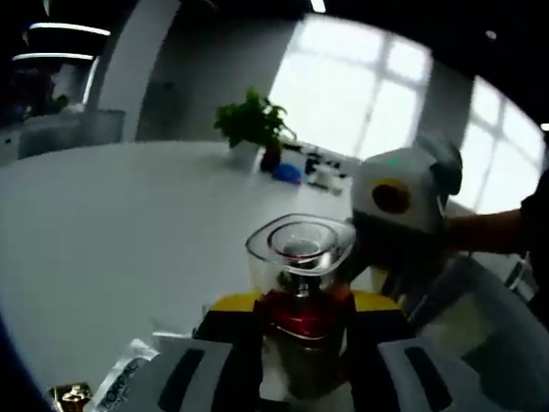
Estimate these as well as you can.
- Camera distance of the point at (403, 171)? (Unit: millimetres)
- 106 mm
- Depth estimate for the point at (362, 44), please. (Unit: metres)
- 1.703 m
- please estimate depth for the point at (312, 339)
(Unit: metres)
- 0.082 m
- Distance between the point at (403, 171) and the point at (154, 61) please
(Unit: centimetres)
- 297.2 cm
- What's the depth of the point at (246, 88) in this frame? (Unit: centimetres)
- 221.7 cm
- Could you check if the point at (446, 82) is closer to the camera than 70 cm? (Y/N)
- N
